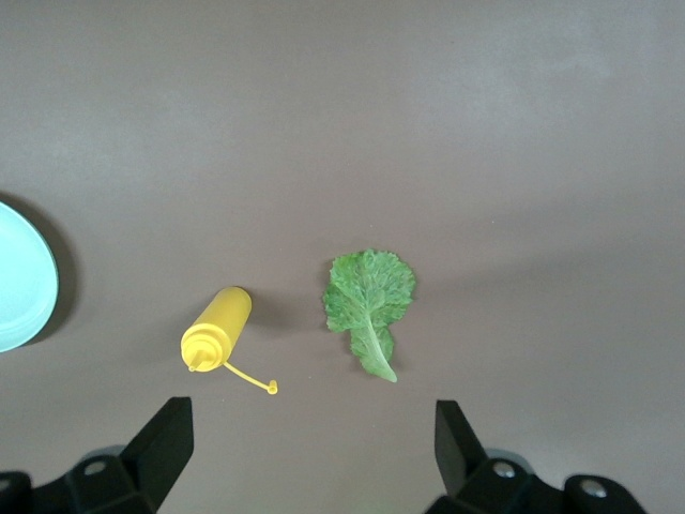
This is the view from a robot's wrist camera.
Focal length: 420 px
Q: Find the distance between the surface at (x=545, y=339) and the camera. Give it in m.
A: 0.570 m
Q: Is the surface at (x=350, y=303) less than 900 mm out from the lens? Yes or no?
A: yes
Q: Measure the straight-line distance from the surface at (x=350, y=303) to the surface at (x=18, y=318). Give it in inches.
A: 16.1 in
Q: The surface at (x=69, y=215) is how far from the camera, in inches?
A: 19.4 in
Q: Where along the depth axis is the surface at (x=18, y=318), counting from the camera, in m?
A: 0.505 m
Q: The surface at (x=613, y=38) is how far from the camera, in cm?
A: 48.8 cm
